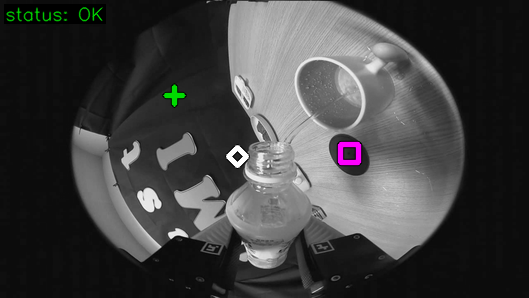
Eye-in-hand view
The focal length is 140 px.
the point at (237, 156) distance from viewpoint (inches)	27
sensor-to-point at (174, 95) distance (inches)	27
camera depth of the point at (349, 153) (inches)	9
